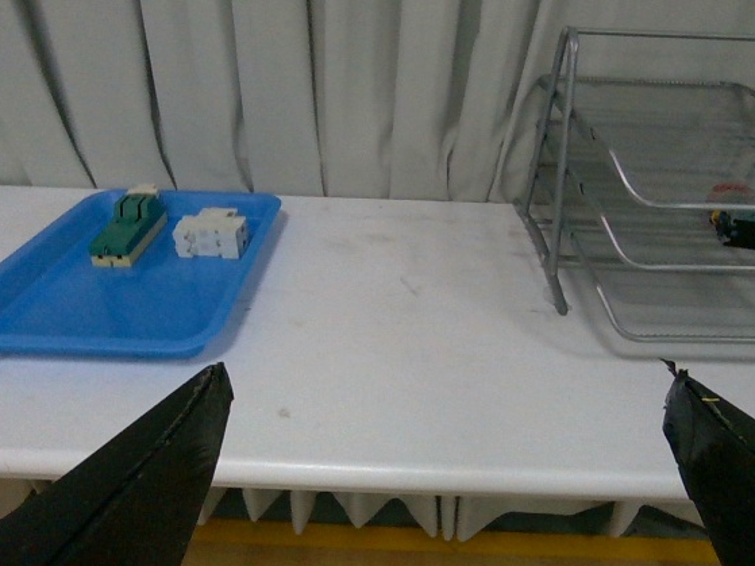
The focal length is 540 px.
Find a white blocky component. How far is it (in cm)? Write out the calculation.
Position in the image: (212, 234)
Edges: (174, 230), (247, 235)
Size in the image = √((247 - 174)² + (235 - 230)²) = 73 px
Physical size ≈ 8.3 cm
Distance from the camera = focal length × physical size / size in the image = 540 × 8.3 / 73 = 61.4 cm
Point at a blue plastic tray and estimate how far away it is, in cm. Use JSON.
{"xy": [56, 316], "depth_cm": 53.8}
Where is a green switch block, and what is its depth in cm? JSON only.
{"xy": [128, 227], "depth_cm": 63.8}
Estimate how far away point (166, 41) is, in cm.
66.5
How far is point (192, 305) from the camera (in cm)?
56.0
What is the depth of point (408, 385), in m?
0.470
